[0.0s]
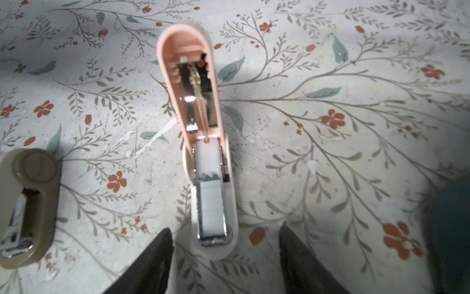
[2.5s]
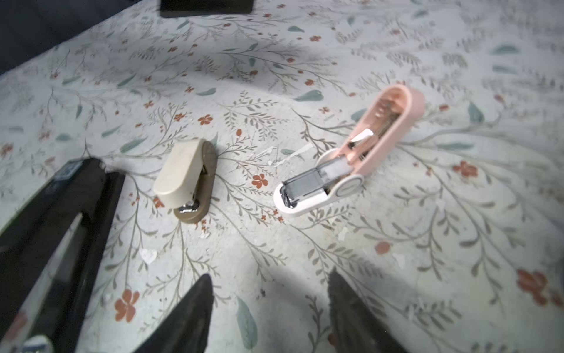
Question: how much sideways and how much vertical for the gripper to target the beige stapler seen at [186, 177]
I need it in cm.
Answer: left 5.8 cm; up 2.2 cm

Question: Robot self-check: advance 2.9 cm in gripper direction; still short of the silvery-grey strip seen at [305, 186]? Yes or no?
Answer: yes

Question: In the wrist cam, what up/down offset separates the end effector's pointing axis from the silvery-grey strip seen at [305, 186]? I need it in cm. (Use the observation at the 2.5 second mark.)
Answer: up 1.3 cm

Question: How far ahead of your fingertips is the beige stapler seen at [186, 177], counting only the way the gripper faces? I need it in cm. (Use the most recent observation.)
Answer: 6.1 cm

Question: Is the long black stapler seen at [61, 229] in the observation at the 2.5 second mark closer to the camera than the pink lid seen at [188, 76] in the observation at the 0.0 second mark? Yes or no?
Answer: no

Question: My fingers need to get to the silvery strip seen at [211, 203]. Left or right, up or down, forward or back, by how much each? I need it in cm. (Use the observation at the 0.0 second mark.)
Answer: left 0.7 cm; up 1.8 cm; forward 0.6 cm

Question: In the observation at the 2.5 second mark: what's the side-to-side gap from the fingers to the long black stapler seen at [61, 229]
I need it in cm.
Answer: left 14.3 cm

